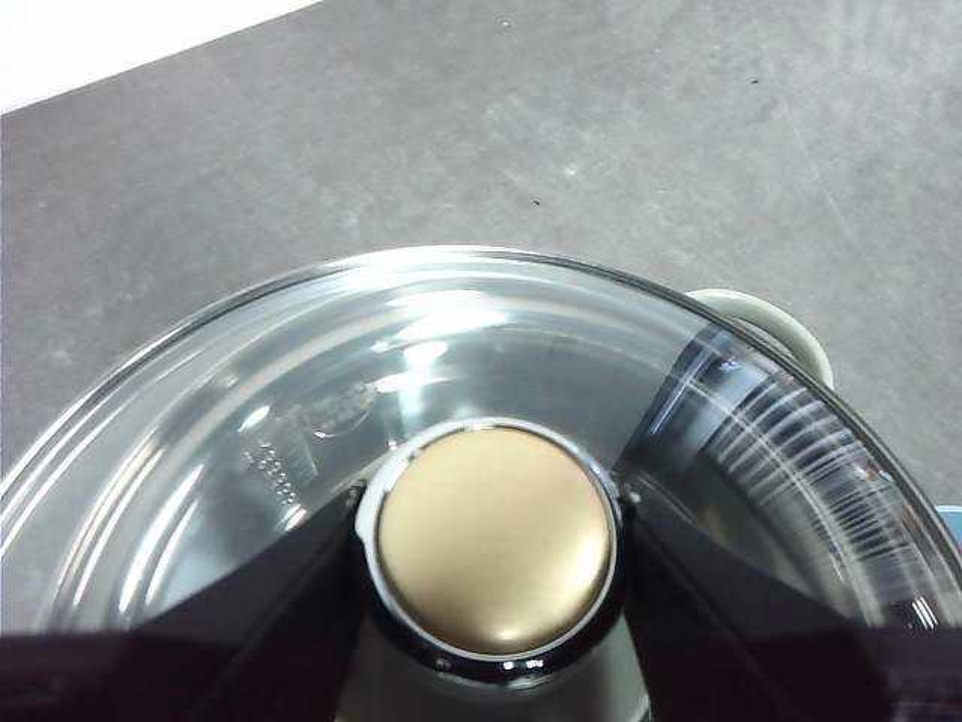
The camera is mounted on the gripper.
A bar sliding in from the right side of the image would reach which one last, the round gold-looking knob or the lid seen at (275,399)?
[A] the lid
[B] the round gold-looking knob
A
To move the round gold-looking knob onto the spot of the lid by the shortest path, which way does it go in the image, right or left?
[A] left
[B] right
A
